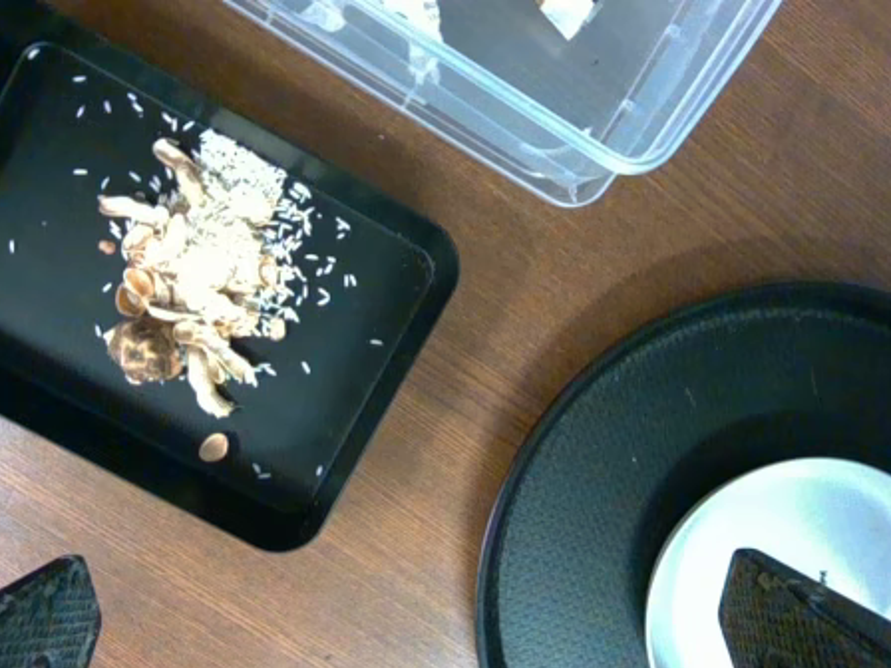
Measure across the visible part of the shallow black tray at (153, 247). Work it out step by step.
Real size ≈ 19.9 cm
Endpoints: (52, 438), (226, 110)
Apparent size = sqrt((226 - 52)^2 + (438 - 110)^2) = 371 px
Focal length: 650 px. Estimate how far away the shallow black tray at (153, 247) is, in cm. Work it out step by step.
Distance from the camera = focal length * real size / apparent size = 650 * 19.9 / 371 = 34.9 cm
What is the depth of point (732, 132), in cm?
36.7
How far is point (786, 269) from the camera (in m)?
0.375
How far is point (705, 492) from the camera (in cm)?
37.9
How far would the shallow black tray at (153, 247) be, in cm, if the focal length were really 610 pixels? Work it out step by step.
Distance from the camera = focal length * real size / apparent size = 610 * 19.9 / 371 = 32.7 cm
